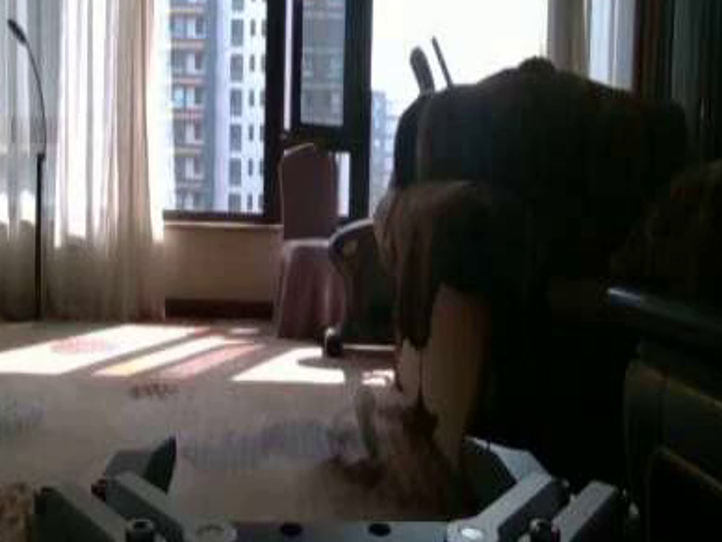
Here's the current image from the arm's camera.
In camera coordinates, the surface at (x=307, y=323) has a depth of 11.6ft.
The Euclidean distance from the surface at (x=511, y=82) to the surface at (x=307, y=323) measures 5.7ft.
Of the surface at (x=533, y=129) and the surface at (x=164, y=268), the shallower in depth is the surface at (x=533, y=129).
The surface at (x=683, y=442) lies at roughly 3.4ft from the camera.
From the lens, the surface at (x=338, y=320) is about 11.0ft away.
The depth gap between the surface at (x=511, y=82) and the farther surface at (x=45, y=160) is 4.9ft.
